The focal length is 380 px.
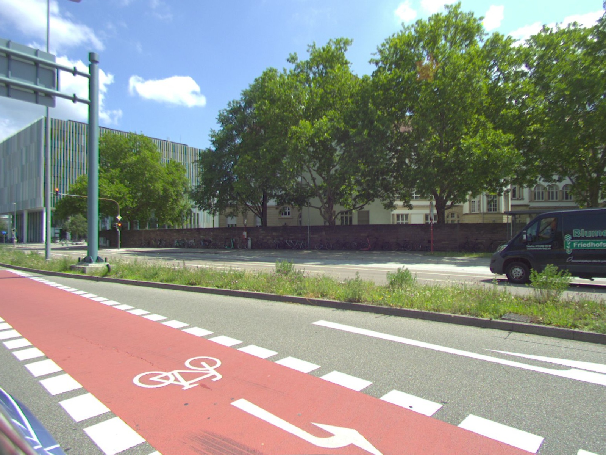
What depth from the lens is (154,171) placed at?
50668 mm

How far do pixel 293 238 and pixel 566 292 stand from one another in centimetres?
3046

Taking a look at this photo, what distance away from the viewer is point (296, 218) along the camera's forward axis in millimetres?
58994

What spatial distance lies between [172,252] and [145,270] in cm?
2910

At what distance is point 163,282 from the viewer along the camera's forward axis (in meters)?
10.3

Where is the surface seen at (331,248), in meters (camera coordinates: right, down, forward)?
(2.61, 1.80, 33.48)

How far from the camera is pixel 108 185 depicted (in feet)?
164

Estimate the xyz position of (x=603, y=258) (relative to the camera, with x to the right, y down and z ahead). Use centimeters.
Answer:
(800, 81, 968)

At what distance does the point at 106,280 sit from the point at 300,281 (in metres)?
6.18

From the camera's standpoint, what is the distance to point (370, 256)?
26.5 meters

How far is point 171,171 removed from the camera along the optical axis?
56387mm

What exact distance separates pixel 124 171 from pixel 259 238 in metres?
27.9

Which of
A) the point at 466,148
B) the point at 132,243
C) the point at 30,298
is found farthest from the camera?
the point at 132,243

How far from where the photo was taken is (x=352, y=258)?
24.2 meters

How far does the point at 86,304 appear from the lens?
26.1ft

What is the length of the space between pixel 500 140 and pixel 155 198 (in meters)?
44.9

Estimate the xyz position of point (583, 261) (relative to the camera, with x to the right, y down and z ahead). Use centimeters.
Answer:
(766, 89, 998)

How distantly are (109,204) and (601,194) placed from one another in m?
51.6

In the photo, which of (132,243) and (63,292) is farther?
(132,243)

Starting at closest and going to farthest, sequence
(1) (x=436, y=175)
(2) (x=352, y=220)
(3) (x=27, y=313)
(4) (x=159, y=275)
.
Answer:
(3) (x=27, y=313)
(4) (x=159, y=275)
(1) (x=436, y=175)
(2) (x=352, y=220)

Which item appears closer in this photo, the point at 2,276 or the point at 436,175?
the point at 2,276

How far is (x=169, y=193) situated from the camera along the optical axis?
52.5m
